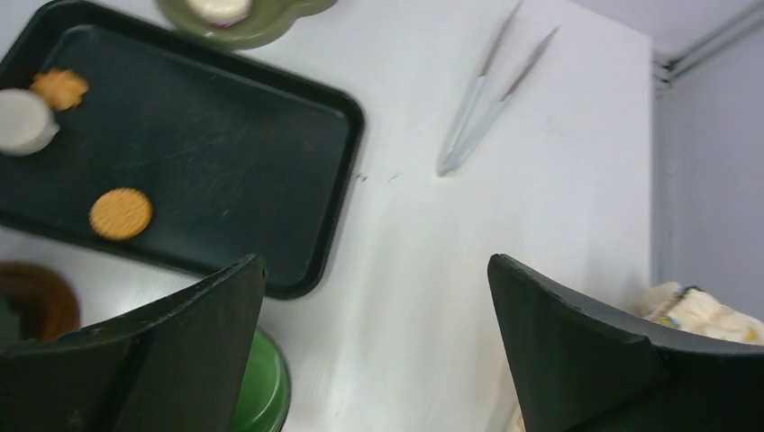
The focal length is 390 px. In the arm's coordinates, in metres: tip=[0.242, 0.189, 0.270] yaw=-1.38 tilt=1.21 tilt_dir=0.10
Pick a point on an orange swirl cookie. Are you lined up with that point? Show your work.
Orange swirl cookie: pixel (120, 211)
Spot straight below the gripper: (317, 310)
Error right in the image ≈ -0.189 m
Error up in the image ≈ 0.084 m
Image right, in the arm's axes = (cos(yaw), sin(yaw)) = (cos(-1.38), sin(-1.38)) = (0.190, -0.982)
Image up, in the arm's axes = (-sin(yaw), cos(yaw)) = (0.982, 0.190)
Move = error right · image right + error up · image up = -0.189 · (0.190, -0.982) + 0.084 · (0.982, 0.190) = (0.047, 0.202) m
Goal = tip + move = (0.242, 0.189) + (0.047, 0.202) = (0.289, 0.391) m
Distance to move = √(0.047² + 0.202²) = 0.207 m
Lined up (within 0.02 m)? 0.207 ≥ 0.02, so no
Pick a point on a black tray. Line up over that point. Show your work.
Black tray: pixel (200, 128)
Spot straight below the gripper: (317, 310)
Error right in the image ≈ -0.135 m
Error up in the image ≈ 0.186 m
Image right, in the arm's axes = (cos(yaw), sin(yaw)) = (cos(-1.38), sin(-1.38)) = (0.190, -0.982)
Image up, in the arm's axes = (-sin(yaw), cos(yaw)) = (0.982, 0.190)
Move = error right · image right + error up · image up = -0.135 · (0.190, -0.982) + 0.186 · (0.982, 0.190) = (0.157, 0.168) m
Goal = tip + move = (0.242, 0.189) + (0.157, 0.168) = (0.399, 0.357) m
Distance to move = √(0.157² + 0.168²) = 0.230 m
Lined up before moving (within 0.02 m)? 0.230 ≥ 0.02, so no
